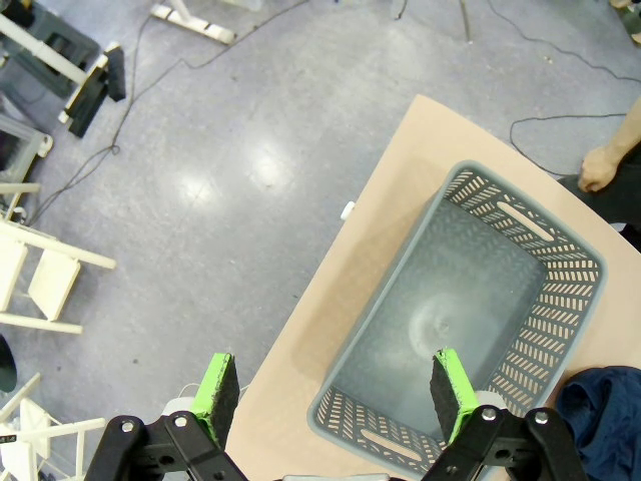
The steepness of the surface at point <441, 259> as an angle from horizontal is 1 degree.
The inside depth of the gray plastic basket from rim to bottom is 12 centimeters.
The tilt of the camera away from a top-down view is 4 degrees.
